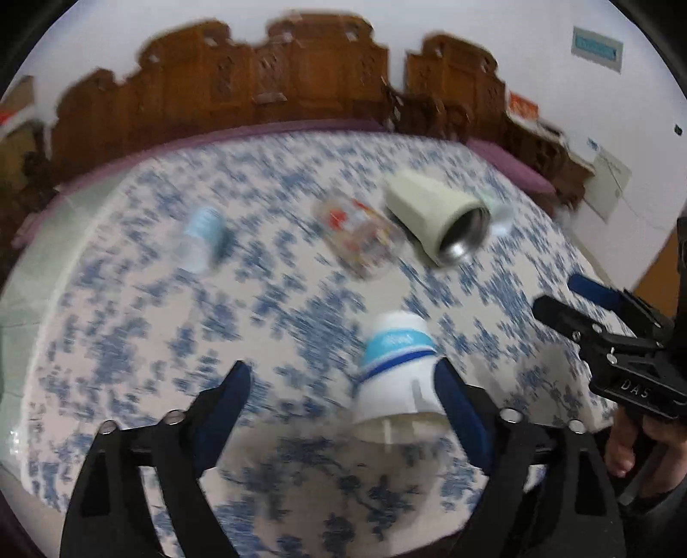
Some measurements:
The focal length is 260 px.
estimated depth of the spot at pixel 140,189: 41 cm
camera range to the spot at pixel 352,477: 16 cm
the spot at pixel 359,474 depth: 16 cm
